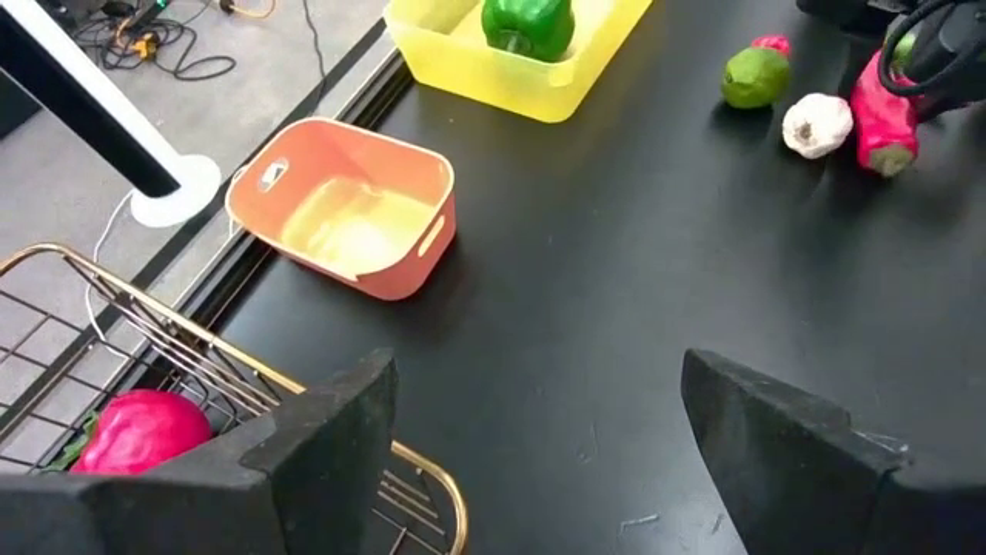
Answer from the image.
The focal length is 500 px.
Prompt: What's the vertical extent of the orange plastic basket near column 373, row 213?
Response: About 5.9 cm.

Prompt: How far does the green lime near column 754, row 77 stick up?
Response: About 4.1 cm.

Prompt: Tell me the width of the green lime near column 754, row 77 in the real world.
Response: About 5.0 cm.

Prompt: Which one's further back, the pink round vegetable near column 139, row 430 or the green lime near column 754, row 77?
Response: The green lime.

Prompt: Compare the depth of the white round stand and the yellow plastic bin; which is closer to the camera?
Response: The yellow plastic bin.

